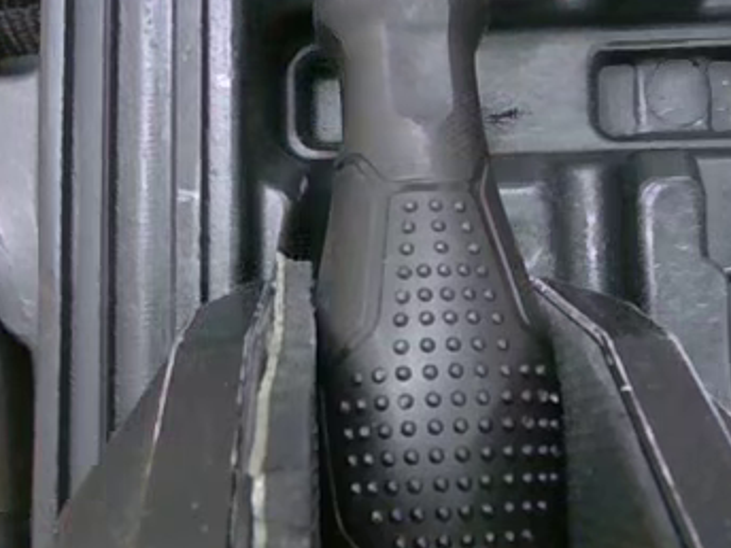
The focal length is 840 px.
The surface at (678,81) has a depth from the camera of 12.3cm.
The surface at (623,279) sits 11.5cm from the camera.
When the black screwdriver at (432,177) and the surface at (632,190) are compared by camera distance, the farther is the surface at (632,190).
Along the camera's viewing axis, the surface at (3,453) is 10.4cm out.
